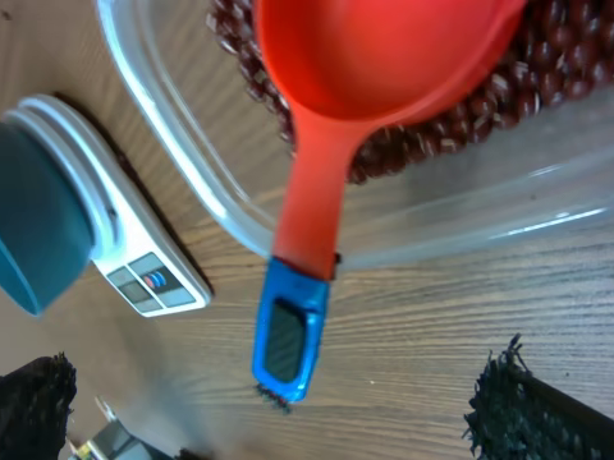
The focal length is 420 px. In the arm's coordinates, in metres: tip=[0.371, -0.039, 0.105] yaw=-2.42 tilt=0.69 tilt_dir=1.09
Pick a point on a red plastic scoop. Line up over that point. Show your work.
Red plastic scoop: pixel (375, 61)
Going straight down, the gripper lands at: (450, 180)
Gap right in the picture ≈ -0.016 m
Gap up in the picture ≈ 0.053 m
Picture right, in the arm's axes = (cos(yaw), sin(yaw)) = (cos(-2.42), sin(-2.42)) = (-0.751, -0.661)
Picture up, in the arm's axes = (-sin(yaw), cos(yaw)) = (0.661, -0.751)
Move = gap right · picture right + gap up · picture up = -0.016 · (-0.751, -0.661) + 0.053 · (0.661, -0.751) = (0.047, -0.029) m
Goal = tip + move = (0.371, -0.039) + (0.047, -0.029) = (0.418, -0.068) m
Distance to move = √(0.047² + (-0.029)²) = 0.055 m
Lined up before the move (within 0.02 m)? 0.055 ≥ 0.02, so no
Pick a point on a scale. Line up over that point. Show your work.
Scale: pixel (145, 266)
Going straight down, the gripper lands at: (450, 180)
Gap right in the picture ≈ -0.217 m
Gap up in the picture ≈ -0.158 m
Picture right, in the arm's axes = (cos(yaw), sin(yaw)) = (cos(-2.42), sin(-2.42)) = (-0.751, -0.661)
Picture up, in the arm's axes = (-sin(yaw), cos(yaw)) = (0.661, -0.751)
Move = gap right · picture right + gap up · picture up = -0.217 · (-0.751, -0.661) + (-0.158) · (0.661, -0.751) = (0.059, 0.262) m
Goal = tip + move = (0.371, -0.039) + (0.059, 0.262) = (0.430, 0.223) m
Distance to move = √(0.059² + 0.262²) = 0.269 m
Lined up before the move (within 0.02 m)? 0.269 ≥ 0.02, so no
